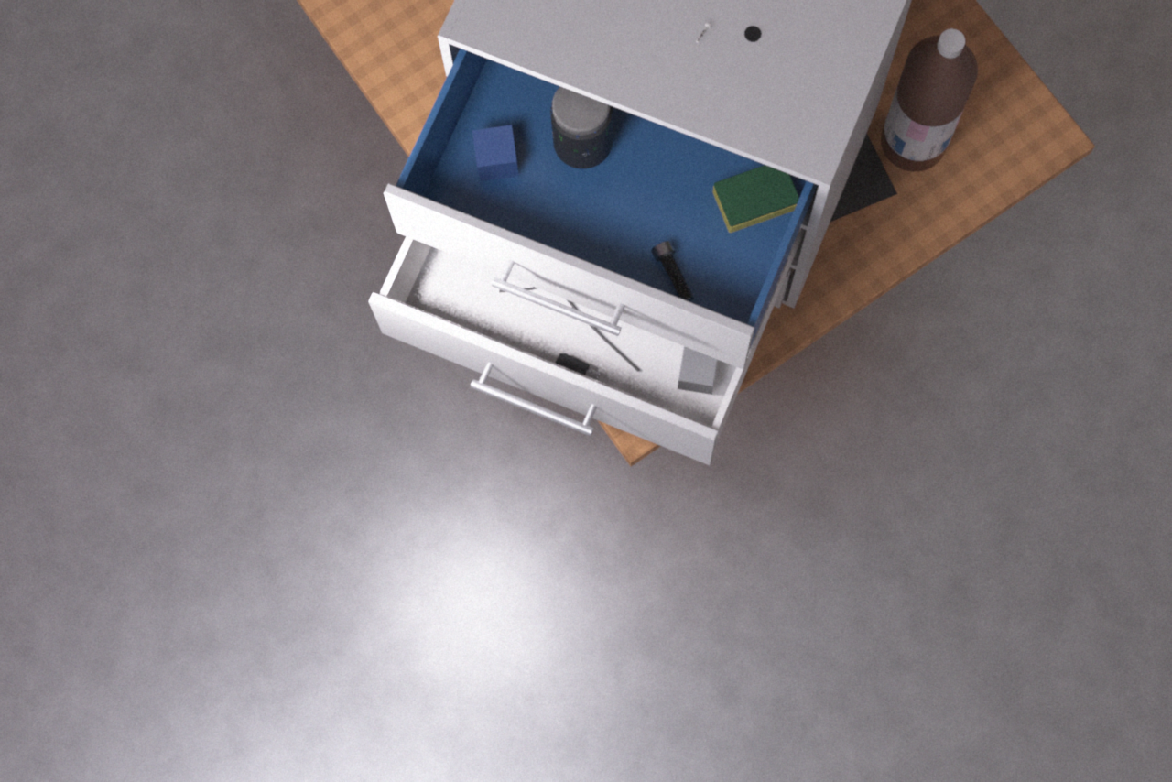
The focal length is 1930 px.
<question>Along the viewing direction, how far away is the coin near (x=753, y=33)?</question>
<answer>Approximately 2.13 meters.</answer>
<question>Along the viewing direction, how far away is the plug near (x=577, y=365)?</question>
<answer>Approximately 2.32 meters.</answer>
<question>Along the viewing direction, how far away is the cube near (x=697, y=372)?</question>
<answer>Approximately 2.29 meters.</answer>
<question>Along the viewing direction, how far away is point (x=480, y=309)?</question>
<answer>Approximately 2.36 meters.</answer>
